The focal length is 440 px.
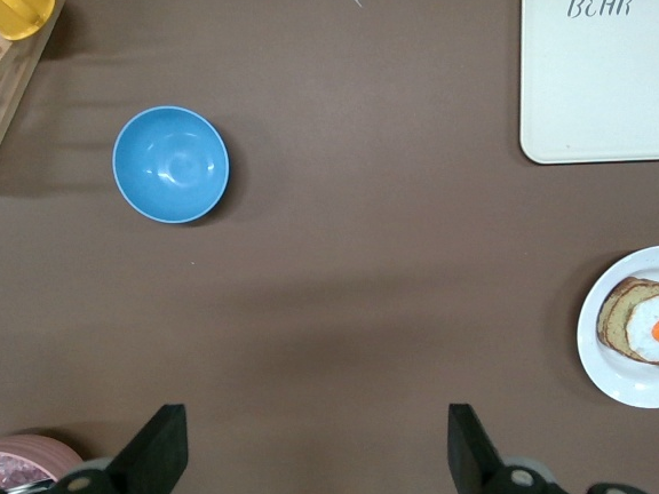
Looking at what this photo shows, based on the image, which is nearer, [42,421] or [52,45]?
[52,45]

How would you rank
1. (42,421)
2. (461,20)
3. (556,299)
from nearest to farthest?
1. (461,20)
2. (556,299)
3. (42,421)

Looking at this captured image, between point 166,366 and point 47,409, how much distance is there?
0.588 ft

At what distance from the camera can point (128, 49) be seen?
554mm

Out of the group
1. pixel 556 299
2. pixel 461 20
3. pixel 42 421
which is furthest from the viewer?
pixel 42 421

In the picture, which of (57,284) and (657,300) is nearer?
(657,300)

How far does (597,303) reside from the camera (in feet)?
1.852

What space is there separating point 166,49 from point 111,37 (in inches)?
2.71

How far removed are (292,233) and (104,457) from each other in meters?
0.415

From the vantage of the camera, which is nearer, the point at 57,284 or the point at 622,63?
the point at 622,63

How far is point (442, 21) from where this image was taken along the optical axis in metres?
0.540

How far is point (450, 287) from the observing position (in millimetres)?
586

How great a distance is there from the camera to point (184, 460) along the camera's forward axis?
152mm

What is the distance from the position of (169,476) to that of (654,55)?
2.248 feet

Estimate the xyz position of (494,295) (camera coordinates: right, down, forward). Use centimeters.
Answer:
(22.2, 6.5, 58.7)

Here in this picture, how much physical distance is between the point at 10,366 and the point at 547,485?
71.4cm

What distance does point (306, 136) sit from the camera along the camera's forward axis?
56.3 centimetres

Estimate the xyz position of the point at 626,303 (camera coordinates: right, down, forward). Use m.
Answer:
(0.382, 0.073, 0.551)

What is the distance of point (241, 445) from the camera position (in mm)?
623

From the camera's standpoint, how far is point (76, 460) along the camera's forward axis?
59.0 cm

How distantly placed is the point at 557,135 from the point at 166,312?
0.562 m

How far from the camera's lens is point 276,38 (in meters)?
0.548

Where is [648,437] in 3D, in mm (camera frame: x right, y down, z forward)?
(456, 273, 611)
